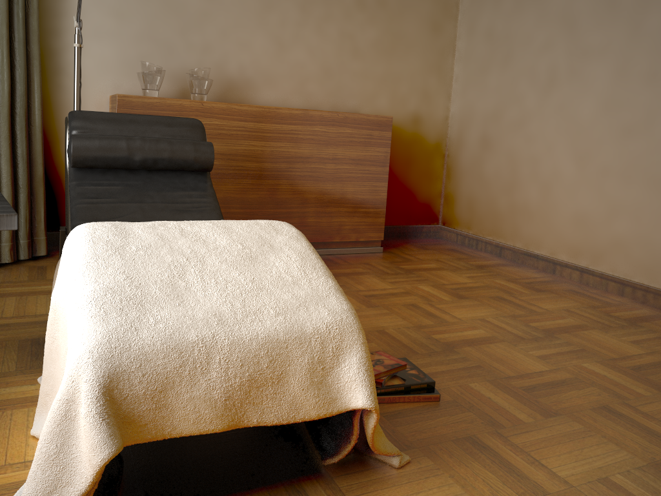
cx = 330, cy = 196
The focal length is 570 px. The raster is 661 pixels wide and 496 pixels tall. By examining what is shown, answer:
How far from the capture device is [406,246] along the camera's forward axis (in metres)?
4.05

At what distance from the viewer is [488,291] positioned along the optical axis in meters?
2.99

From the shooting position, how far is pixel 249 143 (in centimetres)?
327

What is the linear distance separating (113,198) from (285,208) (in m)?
1.36

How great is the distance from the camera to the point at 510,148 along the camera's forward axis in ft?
12.6

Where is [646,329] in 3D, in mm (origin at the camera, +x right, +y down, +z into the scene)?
(1404, 588, 2533)

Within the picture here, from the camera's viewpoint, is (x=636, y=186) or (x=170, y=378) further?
(x=636, y=186)

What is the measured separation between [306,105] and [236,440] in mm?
2736

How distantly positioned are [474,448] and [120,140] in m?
1.69

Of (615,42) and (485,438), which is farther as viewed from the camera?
(615,42)

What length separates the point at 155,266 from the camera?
1.29 m

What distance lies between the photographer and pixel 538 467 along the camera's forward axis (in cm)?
140

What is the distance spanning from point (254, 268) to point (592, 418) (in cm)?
110

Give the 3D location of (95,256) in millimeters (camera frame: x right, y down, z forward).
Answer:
(-529, 133, 1282)

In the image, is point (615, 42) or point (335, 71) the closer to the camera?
point (615, 42)

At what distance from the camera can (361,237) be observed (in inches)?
145

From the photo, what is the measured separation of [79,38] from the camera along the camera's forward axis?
2.58m

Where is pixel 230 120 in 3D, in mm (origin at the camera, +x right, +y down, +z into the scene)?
(-562, -429, 3210)

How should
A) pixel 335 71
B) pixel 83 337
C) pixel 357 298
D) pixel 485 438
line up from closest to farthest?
pixel 83 337
pixel 485 438
pixel 357 298
pixel 335 71

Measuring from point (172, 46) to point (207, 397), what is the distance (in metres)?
2.77

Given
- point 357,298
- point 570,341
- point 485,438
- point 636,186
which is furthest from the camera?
point 636,186

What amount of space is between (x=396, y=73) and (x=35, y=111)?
2.38 metres

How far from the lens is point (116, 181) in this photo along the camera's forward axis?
7.48 ft
